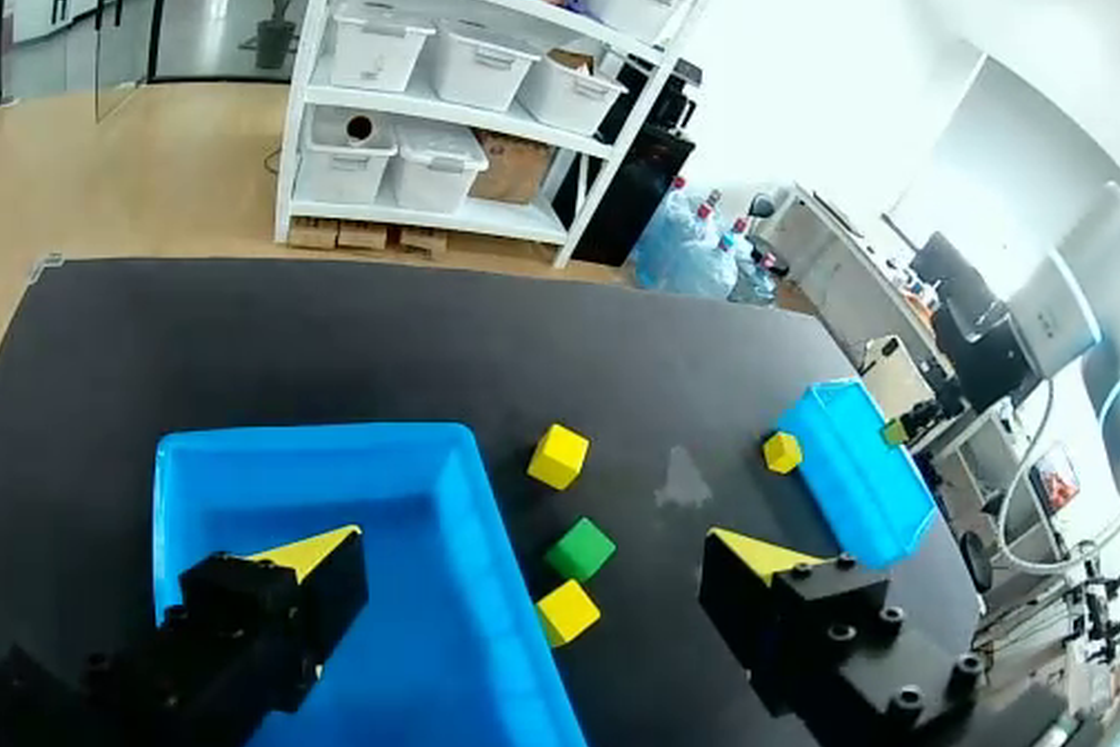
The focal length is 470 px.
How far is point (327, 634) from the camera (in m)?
0.079
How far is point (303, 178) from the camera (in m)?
1.283
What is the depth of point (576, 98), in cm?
134.6
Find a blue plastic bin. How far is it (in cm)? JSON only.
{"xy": [863, 479], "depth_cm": 38.7}
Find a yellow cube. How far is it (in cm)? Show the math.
Pixel: (558, 461)
Opposite edges: (546, 483), (571, 432)
Size in pixels = √((571 − 546)² + (483 − 432)²) = 57 px
Real size ≈ 4.2 cm
Distance from the camera = focal length × real size / size in pixels = 470 × 4.2 / 57 = 34.6 cm
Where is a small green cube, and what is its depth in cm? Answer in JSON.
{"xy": [583, 550], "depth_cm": 27.8}
